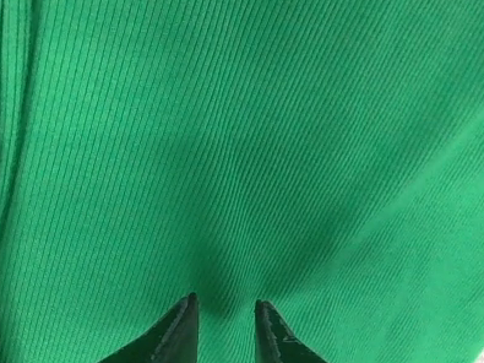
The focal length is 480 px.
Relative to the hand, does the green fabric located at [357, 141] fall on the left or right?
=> right
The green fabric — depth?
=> 13.4 cm
